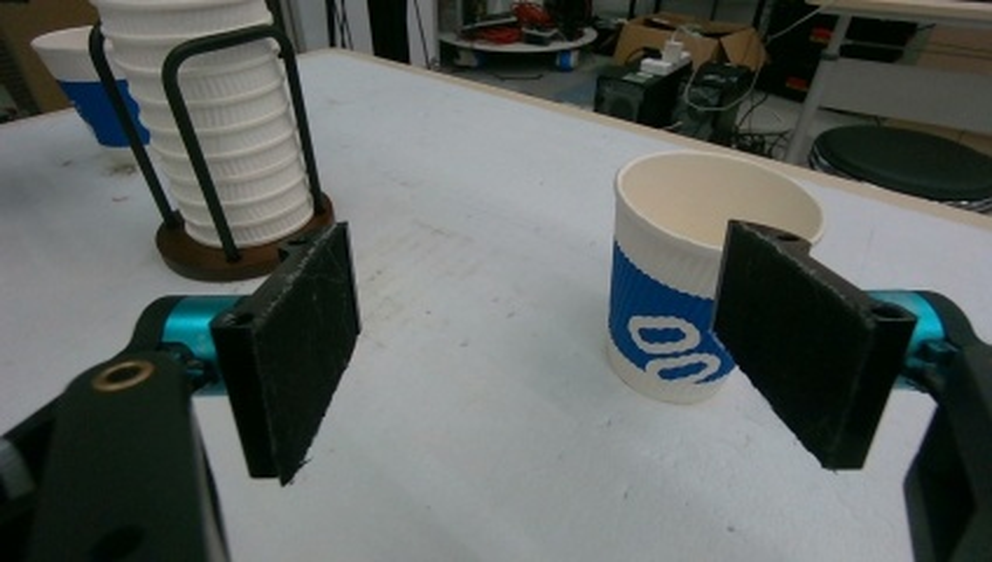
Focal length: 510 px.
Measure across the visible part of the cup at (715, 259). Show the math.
True size ≈ 10.5 cm
Edges: (710, 394), (720, 155)
Size in the image = √((720 - 710)² + (394 - 155)²) = 239 px
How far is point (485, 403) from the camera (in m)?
0.227
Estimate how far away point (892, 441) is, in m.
0.214
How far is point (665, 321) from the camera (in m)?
0.195
